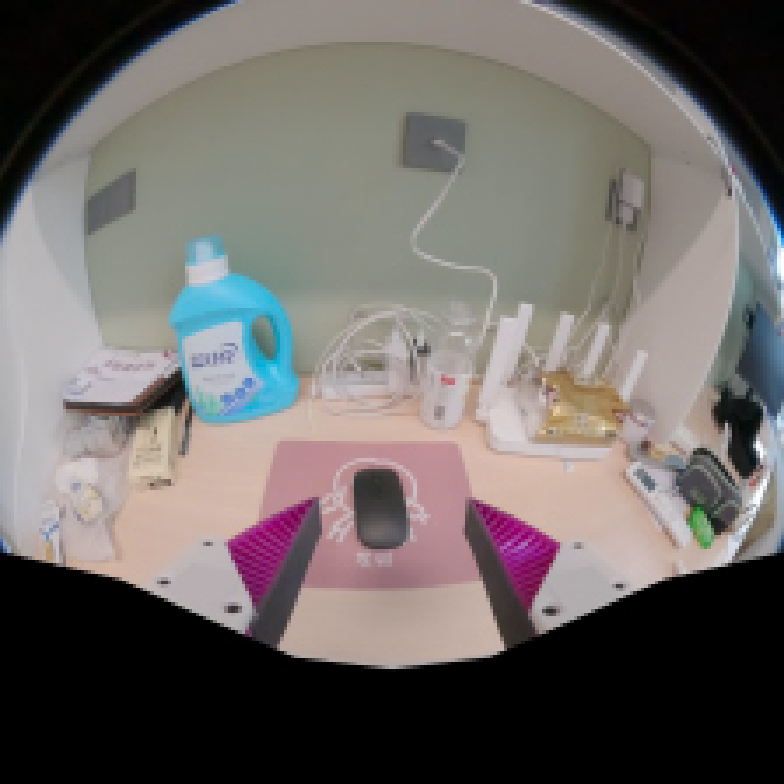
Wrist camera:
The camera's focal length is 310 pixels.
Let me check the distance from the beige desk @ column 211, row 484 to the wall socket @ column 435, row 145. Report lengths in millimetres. Close to 551mm.
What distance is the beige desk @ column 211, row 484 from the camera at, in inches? The beige desk @ column 211, row 484 sits about 13.4in away.
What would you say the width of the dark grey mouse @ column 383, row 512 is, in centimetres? 5.4cm
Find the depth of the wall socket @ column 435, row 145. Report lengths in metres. That's 0.315m.
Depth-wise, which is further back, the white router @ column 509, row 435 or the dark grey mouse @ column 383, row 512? The white router is farther.
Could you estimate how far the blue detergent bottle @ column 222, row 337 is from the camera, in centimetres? Its depth is about 35.4cm.
